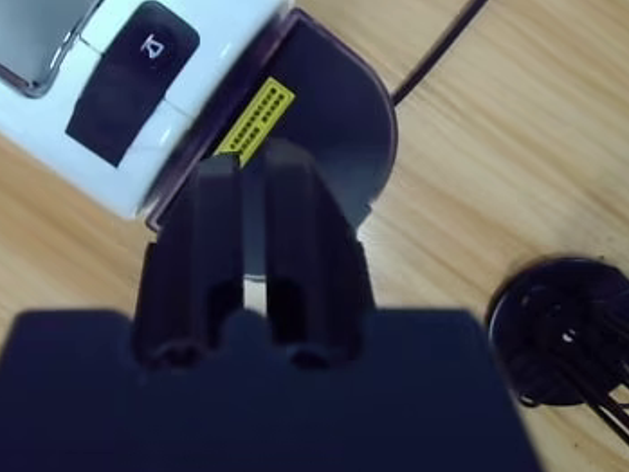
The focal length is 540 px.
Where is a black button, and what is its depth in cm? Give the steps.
Pixel: (130, 81)
Edge pixels: (86, 145), (174, 15)
Size in the image = √((174 - 86)² + (145 - 15)²) = 157 px
Real size ≈ 4.7 cm
Depth = focal length · real size / size in the image = 540 · 4.7 / 157 = 16.2 cm
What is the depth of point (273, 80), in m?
0.21
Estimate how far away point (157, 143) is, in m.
0.16
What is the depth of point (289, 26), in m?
0.20
